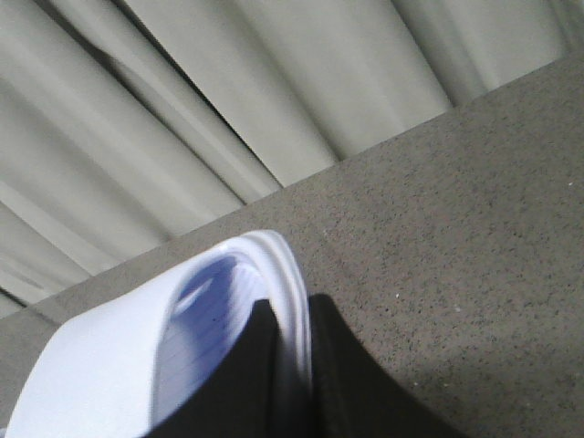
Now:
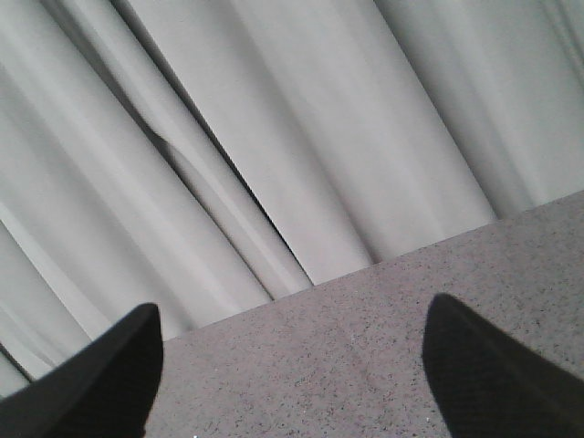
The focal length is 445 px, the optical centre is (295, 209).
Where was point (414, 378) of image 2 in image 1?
[383, 262]
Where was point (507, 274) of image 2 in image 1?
[462, 161]
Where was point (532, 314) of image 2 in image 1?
[485, 196]
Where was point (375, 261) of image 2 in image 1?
[340, 159]
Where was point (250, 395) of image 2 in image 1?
hidden
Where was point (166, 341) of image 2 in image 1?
[147, 252]
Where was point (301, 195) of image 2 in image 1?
[263, 101]
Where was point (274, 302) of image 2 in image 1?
[247, 206]
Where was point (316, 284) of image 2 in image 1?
[285, 186]
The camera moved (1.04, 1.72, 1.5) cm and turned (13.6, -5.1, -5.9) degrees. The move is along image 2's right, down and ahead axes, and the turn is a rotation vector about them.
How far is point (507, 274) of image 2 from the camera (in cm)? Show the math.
Match in image 1: (462, 161)
Lens distortion: small
Corrected for the turn = (462, 161) rotated by (-13.6, 5.1, 5.9) degrees = (509, 288)
Disparity in y = 288 - 274 = 14 px
Pixels from centre = 288 - 209 = 79 px
Depth = (focal length × move down - pixels from centre × move ahead) / disparity = (445 × 1.72 - 79 × 1.5) / 14 = (765.4 - 118.5) / 14 = 646.9 / 14 = 46.2 cm
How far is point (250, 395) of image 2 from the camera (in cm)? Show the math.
Match in image 1: hidden, so can't triangulate
Depth ≈ 50.8 cm
